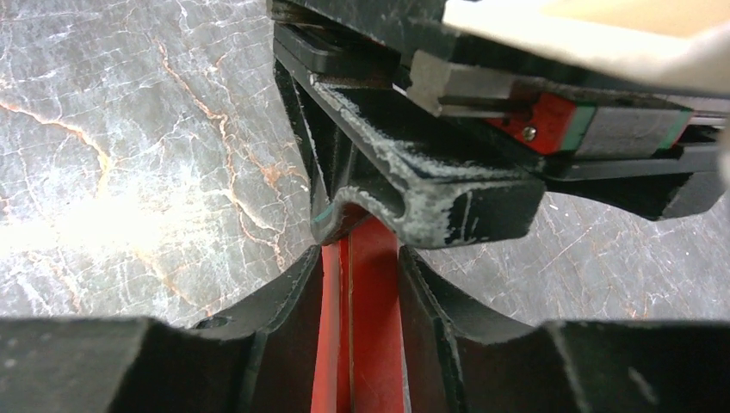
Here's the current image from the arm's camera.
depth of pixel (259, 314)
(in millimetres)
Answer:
78 millimetres from the camera.
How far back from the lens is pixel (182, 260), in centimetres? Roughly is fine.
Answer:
Close to 20 centimetres.
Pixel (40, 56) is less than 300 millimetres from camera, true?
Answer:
yep
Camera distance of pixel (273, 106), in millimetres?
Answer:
About 238 millimetres from the camera.
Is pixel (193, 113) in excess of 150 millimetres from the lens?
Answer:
yep
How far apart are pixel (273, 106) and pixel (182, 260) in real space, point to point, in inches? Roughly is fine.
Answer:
Estimated: 4 inches.
